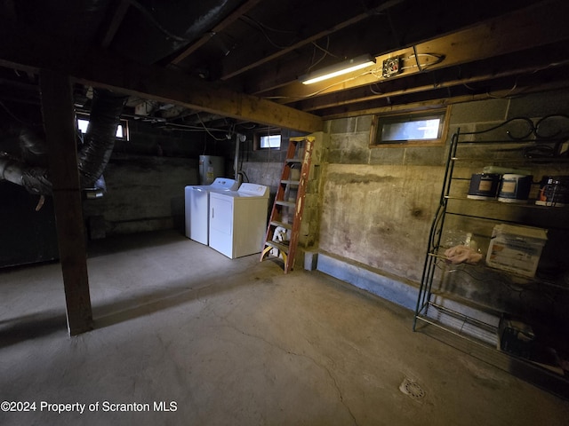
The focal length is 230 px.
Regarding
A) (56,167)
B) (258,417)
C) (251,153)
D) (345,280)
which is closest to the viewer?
(258,417)

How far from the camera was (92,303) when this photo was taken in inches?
84.5

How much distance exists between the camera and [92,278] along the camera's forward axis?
2.58 meters

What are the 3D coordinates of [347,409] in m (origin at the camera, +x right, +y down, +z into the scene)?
(0.35, 1.11, 1.32)

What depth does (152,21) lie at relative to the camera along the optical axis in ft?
3.54

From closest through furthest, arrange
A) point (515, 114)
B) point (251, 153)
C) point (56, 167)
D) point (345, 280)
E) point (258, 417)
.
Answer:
point (258, 417) → point (56, 167) → point (515, 114) → point (345, 280) → point (251, 153)

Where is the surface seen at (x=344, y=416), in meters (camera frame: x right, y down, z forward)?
(0.33, 1.12, 1.28)

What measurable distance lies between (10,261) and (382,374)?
396 cm

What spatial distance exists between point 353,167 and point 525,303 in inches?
77.2

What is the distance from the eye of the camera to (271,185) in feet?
13.2

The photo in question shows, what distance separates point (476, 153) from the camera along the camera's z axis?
2031 mm

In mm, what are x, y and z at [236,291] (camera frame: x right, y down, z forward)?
(-506, 836, 2480)

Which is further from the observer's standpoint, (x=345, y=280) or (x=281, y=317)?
(x=345, y=280)

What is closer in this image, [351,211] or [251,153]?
[351,211]

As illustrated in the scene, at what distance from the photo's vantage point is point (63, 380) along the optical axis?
1.39 m

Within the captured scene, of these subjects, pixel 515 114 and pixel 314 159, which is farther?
pixel 314 159

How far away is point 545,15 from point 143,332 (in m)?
3.11

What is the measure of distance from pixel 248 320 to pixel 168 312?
0.72 m

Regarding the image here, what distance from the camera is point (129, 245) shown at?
3.69 m

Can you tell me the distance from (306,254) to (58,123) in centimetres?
265

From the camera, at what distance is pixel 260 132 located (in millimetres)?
4098

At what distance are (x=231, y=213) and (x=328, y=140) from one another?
64.6 inches

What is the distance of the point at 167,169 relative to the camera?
4594mm
